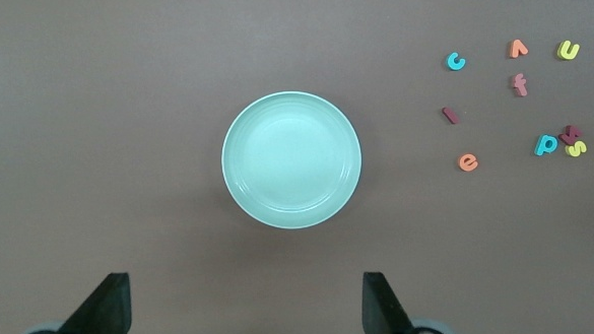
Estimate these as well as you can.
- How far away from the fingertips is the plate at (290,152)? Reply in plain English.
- 0.415 meters.
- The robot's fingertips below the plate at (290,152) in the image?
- Yes.
